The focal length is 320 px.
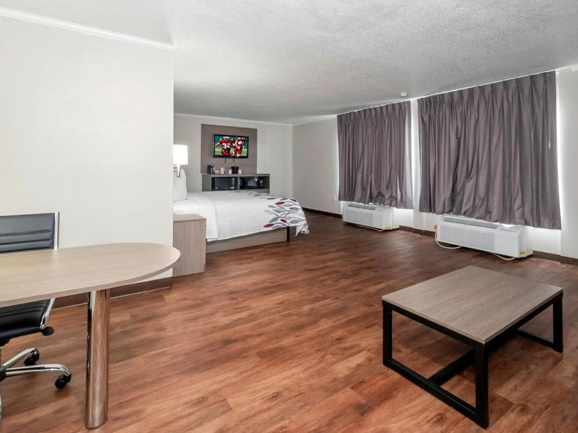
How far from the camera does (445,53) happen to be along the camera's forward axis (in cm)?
337

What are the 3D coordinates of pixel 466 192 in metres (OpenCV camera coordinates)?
(2.64, -0.36, 4.82)

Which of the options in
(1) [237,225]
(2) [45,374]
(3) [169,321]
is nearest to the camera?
(2) [45,374]

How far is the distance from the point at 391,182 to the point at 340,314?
4.00m

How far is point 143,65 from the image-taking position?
3.04 meters

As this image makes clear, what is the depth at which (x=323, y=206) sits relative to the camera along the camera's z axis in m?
8.03

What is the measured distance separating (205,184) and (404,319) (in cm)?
603

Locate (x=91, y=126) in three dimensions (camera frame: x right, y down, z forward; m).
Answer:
(-1.70, -0.77, 2.82)

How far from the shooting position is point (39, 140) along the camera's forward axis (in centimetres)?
263

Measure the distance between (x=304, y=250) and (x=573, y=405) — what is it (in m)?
3.40

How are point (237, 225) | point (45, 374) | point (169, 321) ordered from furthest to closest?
1. point (237, 225)
2. point (169, 321)
3. point (45, 374)

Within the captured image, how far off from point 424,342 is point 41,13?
3732 millimetres

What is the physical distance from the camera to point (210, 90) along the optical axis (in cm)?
506

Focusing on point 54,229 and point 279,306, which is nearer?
point 54,229

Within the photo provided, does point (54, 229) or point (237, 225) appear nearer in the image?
point (54, 229)

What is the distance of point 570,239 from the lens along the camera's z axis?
392cm

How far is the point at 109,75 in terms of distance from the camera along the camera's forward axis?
288 centimetres

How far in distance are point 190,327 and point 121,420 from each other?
927 mm

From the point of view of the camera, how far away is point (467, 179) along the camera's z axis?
484 centimetres

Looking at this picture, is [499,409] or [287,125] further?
[287,125]

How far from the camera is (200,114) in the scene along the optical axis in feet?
23.6

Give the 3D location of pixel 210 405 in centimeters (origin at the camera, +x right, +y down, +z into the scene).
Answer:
(-39, 95, 160)

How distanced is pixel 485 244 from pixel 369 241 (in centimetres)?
163
